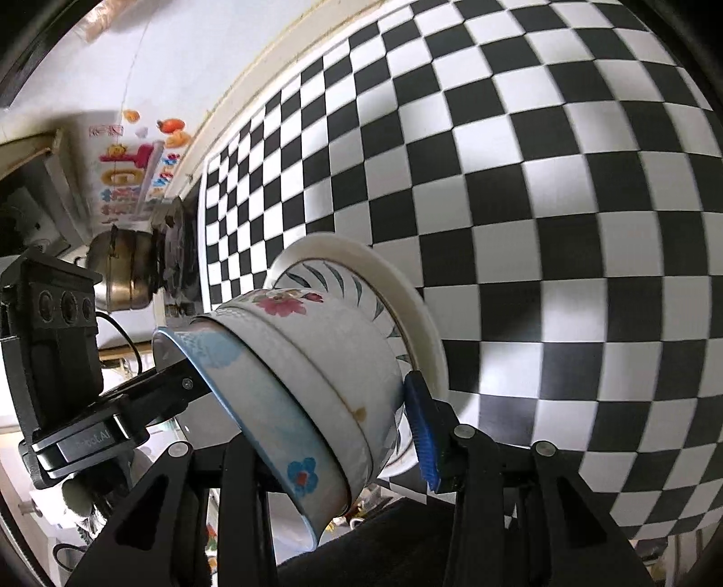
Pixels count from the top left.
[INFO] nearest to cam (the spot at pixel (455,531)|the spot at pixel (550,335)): the spot at pixel (455,531)
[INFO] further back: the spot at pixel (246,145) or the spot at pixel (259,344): the spot at pixel (246,145)
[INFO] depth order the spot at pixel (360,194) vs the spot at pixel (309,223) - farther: the spot at pixel (309,223)
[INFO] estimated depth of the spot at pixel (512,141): 0.142 meters
